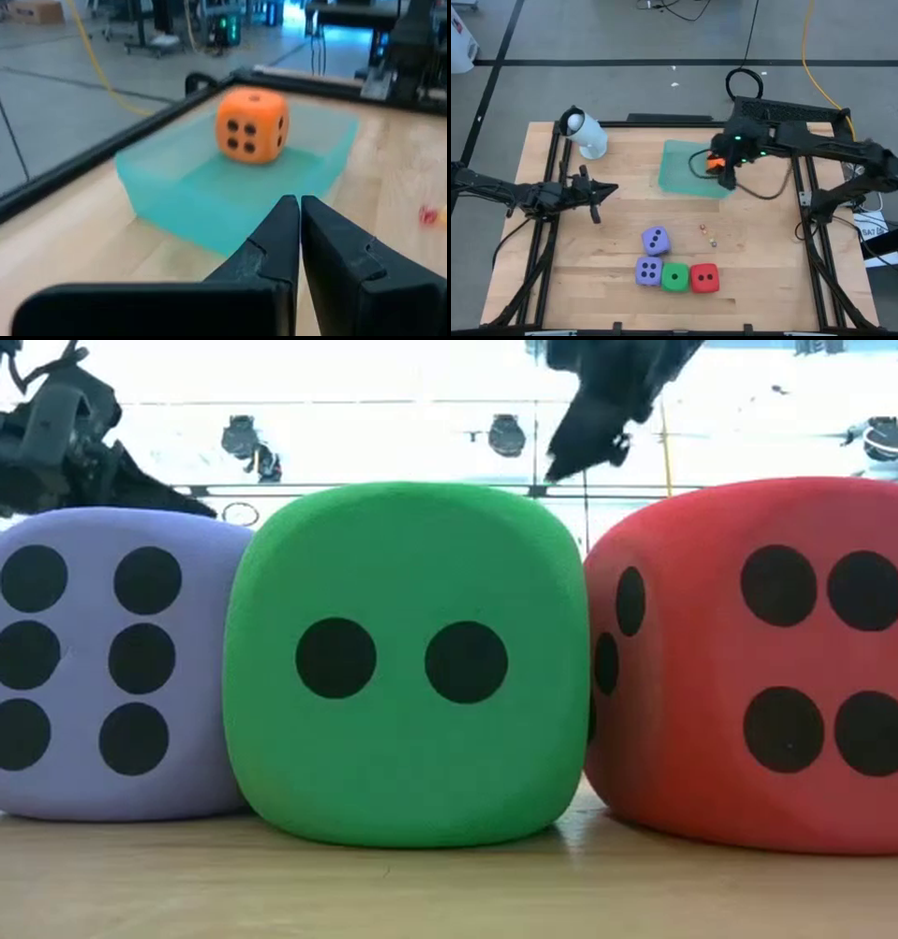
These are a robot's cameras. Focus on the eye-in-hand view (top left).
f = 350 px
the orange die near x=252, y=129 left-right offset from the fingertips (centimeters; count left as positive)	+2.8
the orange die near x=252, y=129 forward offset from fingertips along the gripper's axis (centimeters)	33.0
